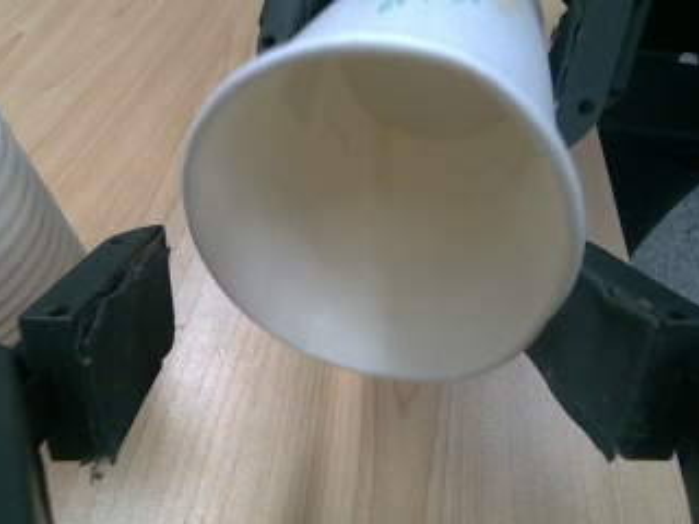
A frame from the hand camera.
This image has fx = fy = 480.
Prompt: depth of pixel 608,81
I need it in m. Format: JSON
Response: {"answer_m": 0.093}

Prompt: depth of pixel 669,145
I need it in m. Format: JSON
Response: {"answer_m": 0.313}

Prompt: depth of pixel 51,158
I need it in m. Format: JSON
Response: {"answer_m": 0.243}

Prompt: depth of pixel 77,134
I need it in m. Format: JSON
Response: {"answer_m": 0.255}

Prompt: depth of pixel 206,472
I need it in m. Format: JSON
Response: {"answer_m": 0.162}

